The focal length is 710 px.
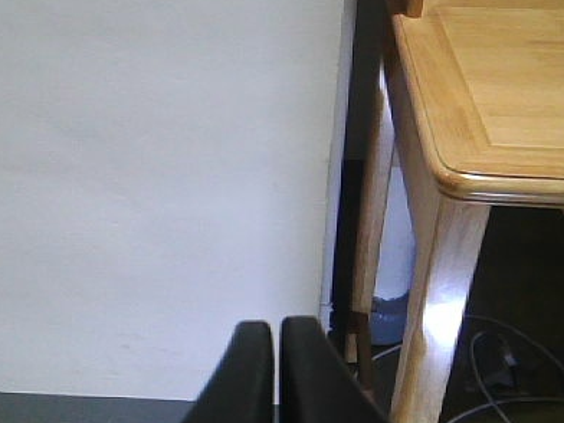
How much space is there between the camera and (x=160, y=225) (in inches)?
35.73

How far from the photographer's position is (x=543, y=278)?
5.055ft

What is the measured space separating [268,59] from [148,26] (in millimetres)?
131

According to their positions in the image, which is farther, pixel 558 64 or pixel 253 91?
pixel 253 91

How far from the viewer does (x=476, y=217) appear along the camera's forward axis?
540mm

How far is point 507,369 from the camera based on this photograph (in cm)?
133.8

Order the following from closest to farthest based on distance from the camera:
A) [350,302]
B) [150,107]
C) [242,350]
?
1. [242,350]
2. [150,107]
3. [350,302]

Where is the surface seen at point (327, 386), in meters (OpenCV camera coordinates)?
(0.006, 0.023, 0.093)

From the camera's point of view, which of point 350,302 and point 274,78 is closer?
point 274,78

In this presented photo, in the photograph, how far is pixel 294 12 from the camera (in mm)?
733

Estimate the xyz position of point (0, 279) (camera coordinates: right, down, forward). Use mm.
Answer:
(-382, 93, 973)

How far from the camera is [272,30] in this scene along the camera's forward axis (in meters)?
0.746

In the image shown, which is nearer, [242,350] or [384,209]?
[242,350]

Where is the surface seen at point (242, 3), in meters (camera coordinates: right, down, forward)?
(-0.041, -0.215, 0.730)

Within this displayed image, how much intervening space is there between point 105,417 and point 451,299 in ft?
2.389

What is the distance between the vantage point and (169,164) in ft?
2.794

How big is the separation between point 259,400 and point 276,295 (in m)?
0.890

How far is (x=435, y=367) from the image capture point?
2.132ft

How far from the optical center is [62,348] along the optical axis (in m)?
1.052

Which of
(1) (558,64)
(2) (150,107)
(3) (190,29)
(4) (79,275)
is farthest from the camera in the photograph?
(4) (79,275)

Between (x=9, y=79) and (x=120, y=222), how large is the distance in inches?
8.69

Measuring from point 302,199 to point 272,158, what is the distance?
69 millimetres

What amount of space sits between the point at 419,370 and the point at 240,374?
1.928ft
